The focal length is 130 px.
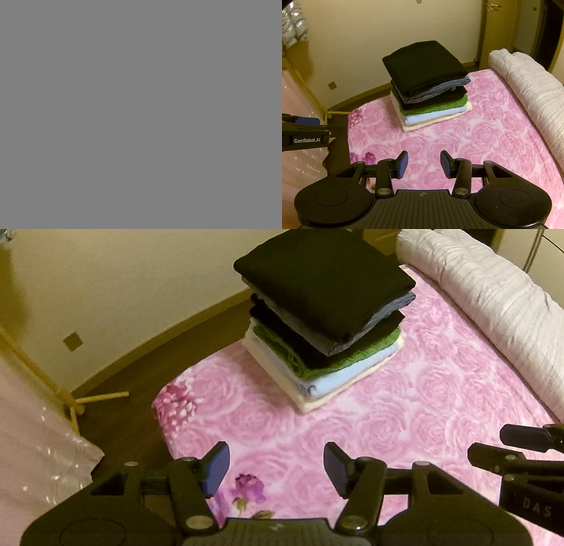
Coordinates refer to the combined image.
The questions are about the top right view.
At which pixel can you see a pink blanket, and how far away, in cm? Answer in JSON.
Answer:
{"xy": [484, 140], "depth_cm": 50.4}

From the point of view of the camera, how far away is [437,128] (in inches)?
21.62

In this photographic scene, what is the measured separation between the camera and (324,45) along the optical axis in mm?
894

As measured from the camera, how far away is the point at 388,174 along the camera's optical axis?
0.076 metres

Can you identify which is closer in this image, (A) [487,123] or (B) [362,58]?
(A) [487,123]

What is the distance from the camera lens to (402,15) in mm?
1009

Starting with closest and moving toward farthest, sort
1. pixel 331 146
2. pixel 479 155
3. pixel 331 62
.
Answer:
1. pixel 479 155
2. pixel 331 62
3. pixel 331 146

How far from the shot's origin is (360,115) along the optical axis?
23.67 inches

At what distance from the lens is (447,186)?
0.400 metres

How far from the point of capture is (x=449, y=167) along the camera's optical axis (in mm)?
94

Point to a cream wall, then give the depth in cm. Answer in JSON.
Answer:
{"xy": [387, 26], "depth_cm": 106.6}

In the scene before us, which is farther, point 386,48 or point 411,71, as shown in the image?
point 386,48

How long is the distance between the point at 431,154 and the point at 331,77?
146.9cm

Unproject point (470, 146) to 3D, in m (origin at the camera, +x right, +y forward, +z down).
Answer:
(0.196, 0.495, 0.093)

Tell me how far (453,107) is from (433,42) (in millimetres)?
285

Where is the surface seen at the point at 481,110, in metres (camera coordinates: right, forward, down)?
(0.287, 0.591, -0.058)

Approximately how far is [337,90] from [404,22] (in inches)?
44.34

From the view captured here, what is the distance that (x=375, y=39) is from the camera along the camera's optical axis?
112.8 cm

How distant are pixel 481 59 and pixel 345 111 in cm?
210.6
